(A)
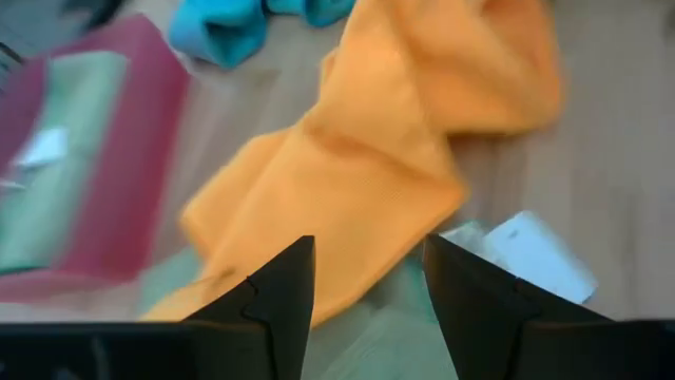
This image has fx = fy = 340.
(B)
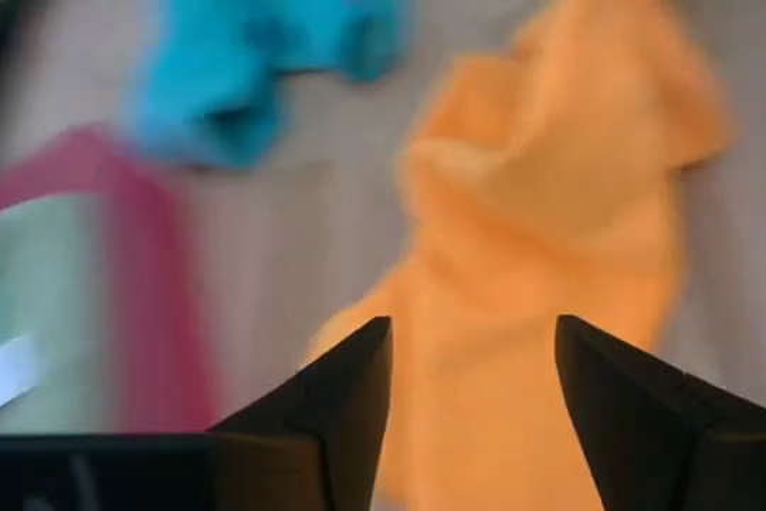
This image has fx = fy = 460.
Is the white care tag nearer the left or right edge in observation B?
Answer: left
